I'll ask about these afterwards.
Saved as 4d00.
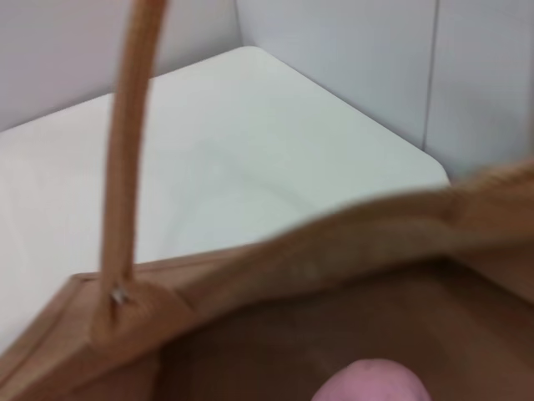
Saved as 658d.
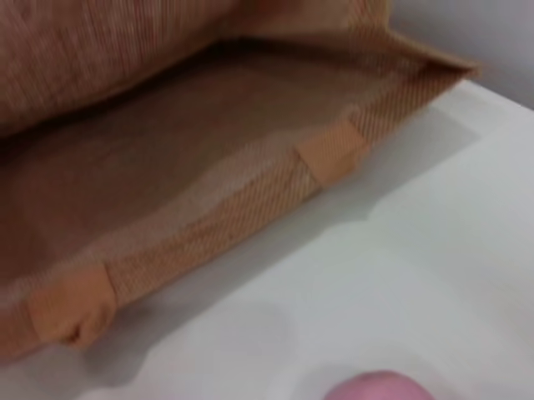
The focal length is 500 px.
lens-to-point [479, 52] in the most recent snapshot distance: 39 centimeters.
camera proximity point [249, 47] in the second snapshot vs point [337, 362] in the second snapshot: Point [337, 362] in the second snapshot.
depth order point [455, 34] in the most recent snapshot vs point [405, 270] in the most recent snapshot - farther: Point [455, 34] in the most recent snapshot.
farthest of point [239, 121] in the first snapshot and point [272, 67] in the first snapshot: Point [272, 67] in the first snapshot.
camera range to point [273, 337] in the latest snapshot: 25 centimeters.
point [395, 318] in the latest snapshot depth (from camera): 25 centimeters.
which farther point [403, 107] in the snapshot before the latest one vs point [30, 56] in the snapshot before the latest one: Point [30, 56] in the snapshot before the latest one.
